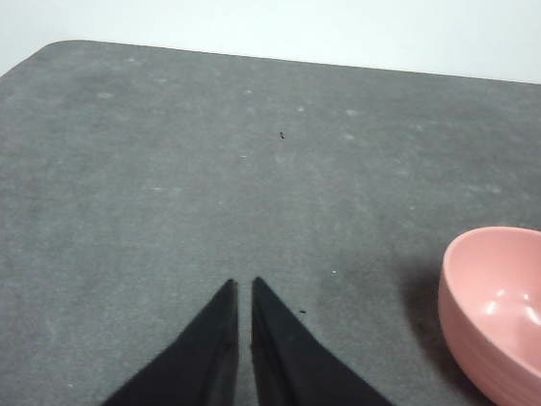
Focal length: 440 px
Need the left-right offset of the bowl at (492, 297) wrt the fingertips. Round it. Say it as you would aloud.

Right by six inches.

Please tell me if, in the camera image, the end effector must shift up or down to be aimed at the bowl at (492, 297).

Down.

